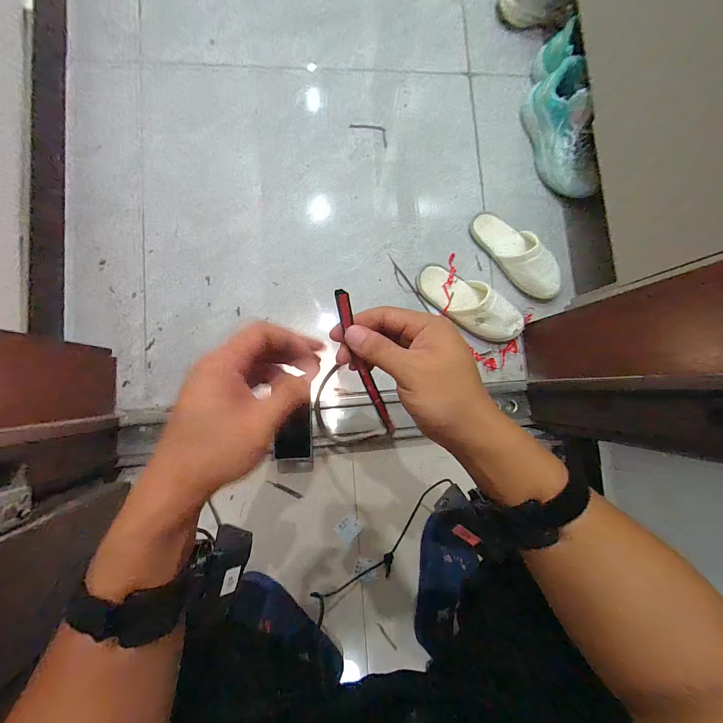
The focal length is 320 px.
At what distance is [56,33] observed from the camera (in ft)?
2.29

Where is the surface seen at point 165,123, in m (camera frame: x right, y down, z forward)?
(-0.464, -0.564, 0.748)

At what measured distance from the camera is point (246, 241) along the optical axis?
2.415 ft

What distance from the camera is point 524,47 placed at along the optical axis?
0.81 meters

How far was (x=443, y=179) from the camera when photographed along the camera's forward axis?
0.80 meters

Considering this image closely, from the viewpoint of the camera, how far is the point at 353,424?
26.13 inches

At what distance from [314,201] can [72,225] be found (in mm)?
543

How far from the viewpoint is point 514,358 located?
2.564 ft

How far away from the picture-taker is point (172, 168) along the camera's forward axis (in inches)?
28.95

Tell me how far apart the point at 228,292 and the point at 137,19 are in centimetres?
69.3

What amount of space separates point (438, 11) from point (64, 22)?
89.5cm

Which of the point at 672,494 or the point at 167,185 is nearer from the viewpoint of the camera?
the point at 672,494

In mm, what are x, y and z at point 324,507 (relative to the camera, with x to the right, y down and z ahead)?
(-85, 337, 730)

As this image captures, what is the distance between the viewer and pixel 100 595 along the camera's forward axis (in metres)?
0.20

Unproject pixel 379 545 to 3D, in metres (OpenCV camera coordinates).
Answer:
(0.044, 0.448, 0.767)

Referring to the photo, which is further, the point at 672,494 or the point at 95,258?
the point at 95,258

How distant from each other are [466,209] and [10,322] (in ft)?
3.23

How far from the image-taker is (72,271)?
2.297 feet

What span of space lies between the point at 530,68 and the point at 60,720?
1322mm

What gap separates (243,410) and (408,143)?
0.83 metres
